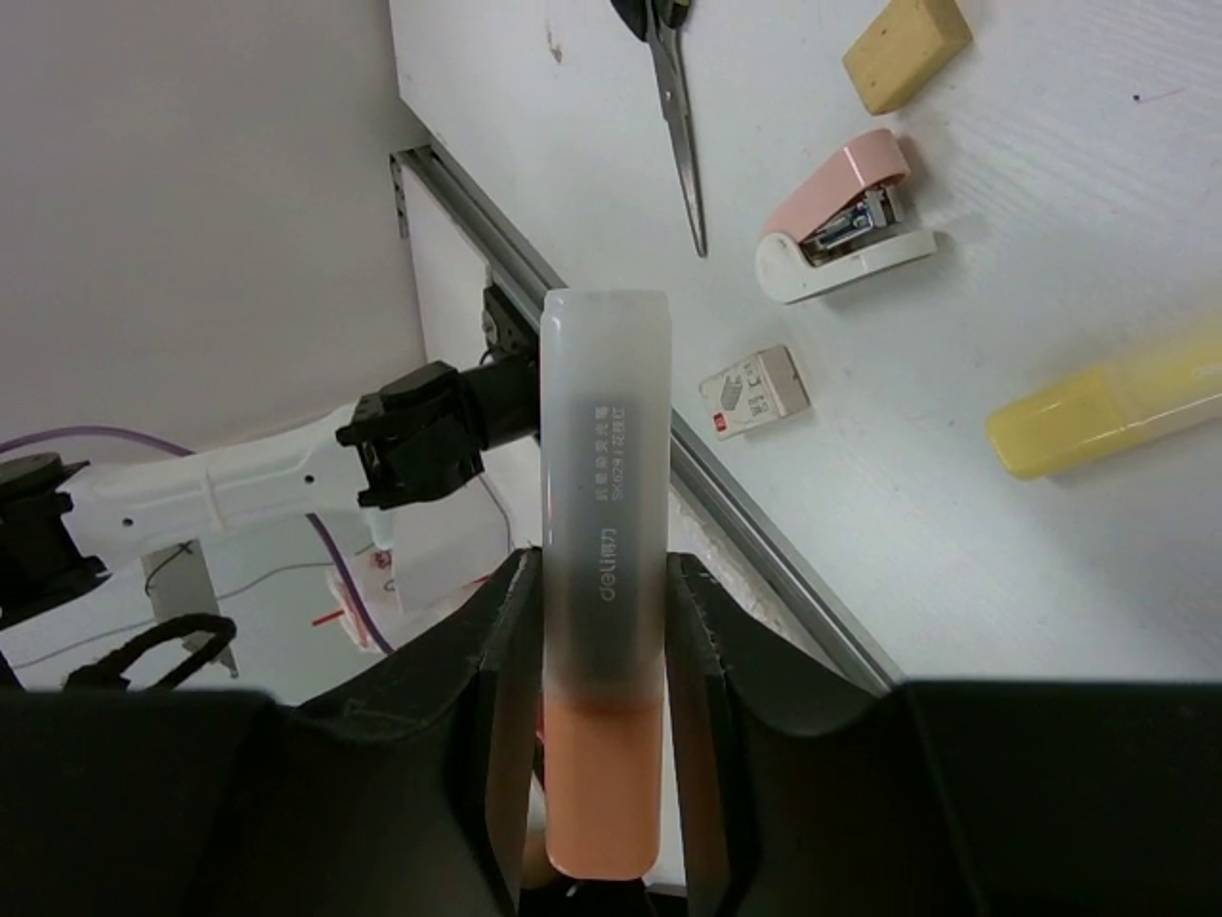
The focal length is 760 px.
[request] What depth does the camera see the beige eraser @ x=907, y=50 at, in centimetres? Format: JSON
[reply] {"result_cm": 21.3}
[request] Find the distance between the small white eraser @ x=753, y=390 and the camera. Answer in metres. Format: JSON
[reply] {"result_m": 0.329}
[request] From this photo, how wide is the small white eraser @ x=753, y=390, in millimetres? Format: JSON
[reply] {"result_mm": 30}
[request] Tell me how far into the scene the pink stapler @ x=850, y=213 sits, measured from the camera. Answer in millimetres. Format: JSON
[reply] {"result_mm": 242}
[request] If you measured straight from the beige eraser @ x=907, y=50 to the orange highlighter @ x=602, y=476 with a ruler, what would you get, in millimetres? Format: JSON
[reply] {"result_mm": 168}
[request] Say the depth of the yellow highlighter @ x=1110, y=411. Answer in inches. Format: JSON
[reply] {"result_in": 7.6}
